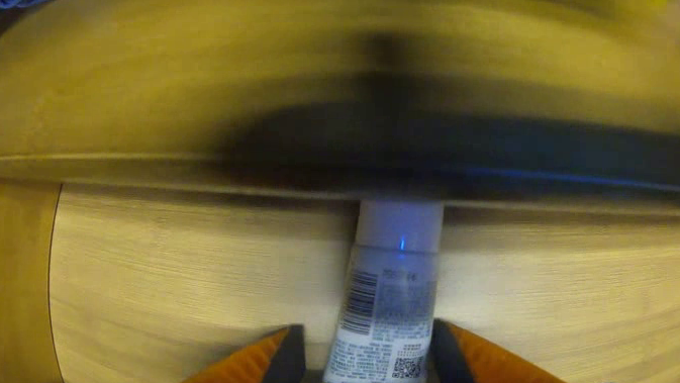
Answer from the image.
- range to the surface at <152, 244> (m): 0.155
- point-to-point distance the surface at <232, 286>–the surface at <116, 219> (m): 0.085
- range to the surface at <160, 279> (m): 0.153
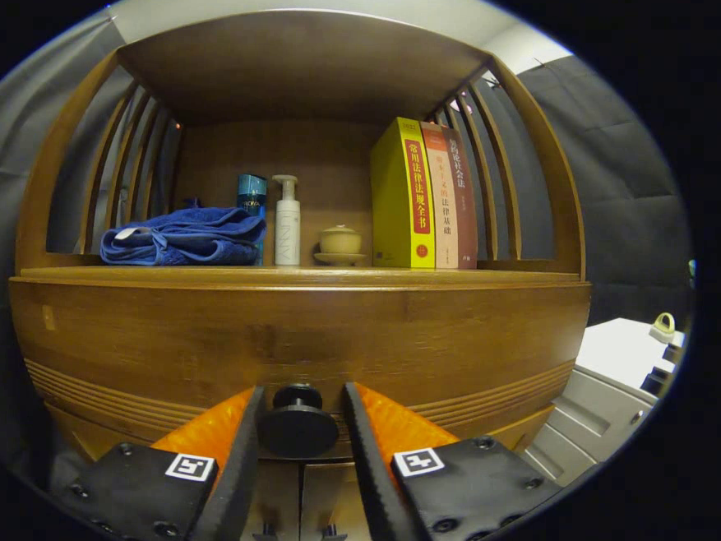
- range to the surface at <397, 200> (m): 0.428
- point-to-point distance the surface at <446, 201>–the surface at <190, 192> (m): 0.512
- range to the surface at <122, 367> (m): 0.112
